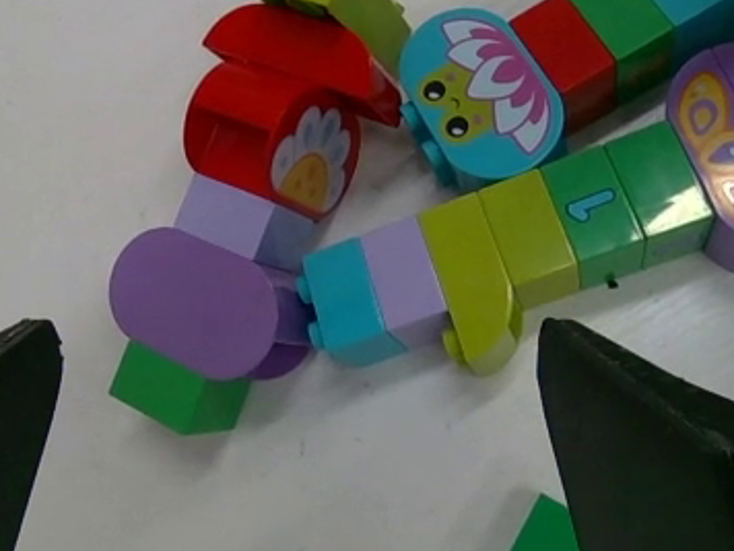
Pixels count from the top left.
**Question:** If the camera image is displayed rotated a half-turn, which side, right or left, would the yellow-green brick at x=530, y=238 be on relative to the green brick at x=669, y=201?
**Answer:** right

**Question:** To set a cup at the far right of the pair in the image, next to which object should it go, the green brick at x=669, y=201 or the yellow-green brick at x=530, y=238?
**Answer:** the green brick

